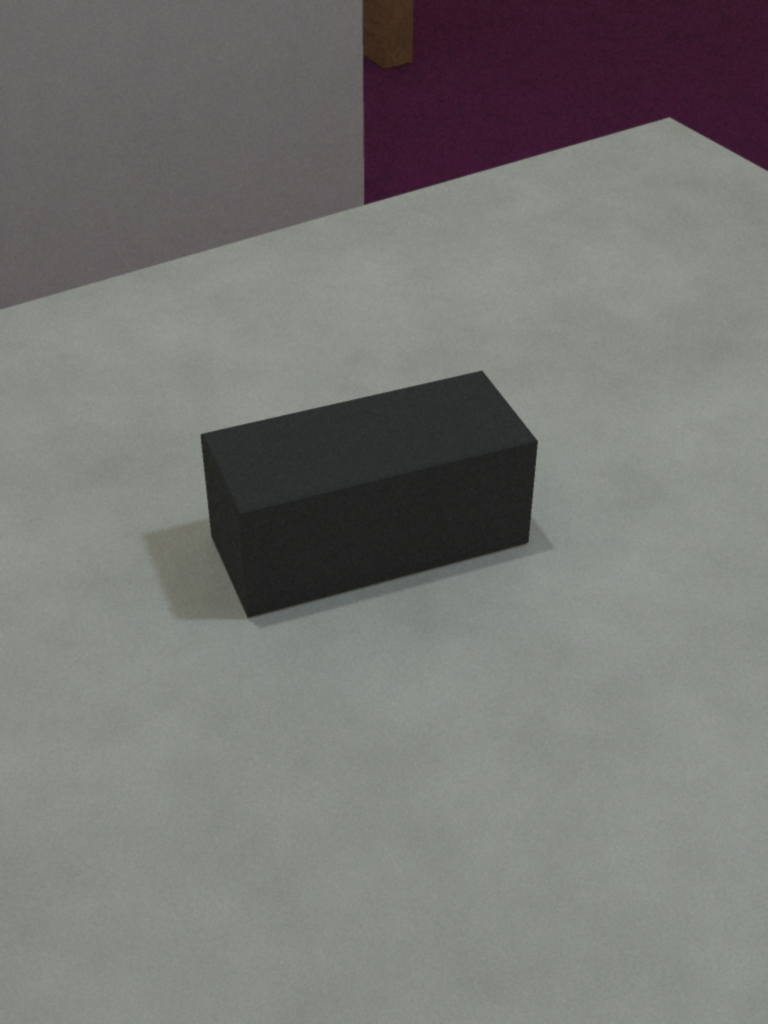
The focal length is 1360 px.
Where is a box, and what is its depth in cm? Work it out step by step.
Pixel: (368, 490)
Edge pixels: (210, 528), (536, 453)
Size in the image = √((536 - 210)² + (528 - 453)²) = 335 px
True size ≈ 11.6 cm
Distance from the camera = focal length · true size / size in the image = 1360 · 11.6 / 335 = 47.1 cm
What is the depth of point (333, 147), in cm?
165.0
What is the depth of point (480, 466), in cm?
45.6
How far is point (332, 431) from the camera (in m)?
0.461
